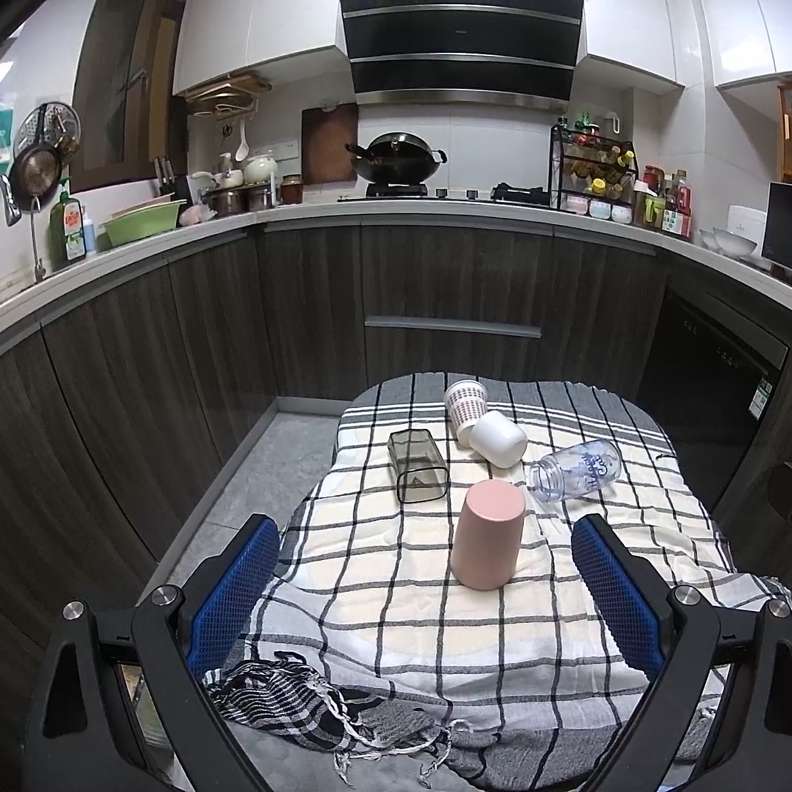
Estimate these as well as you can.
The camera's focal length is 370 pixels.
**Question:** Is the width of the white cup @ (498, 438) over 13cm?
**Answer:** no

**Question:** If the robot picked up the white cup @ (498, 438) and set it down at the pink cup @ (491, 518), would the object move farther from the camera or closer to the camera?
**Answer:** closer

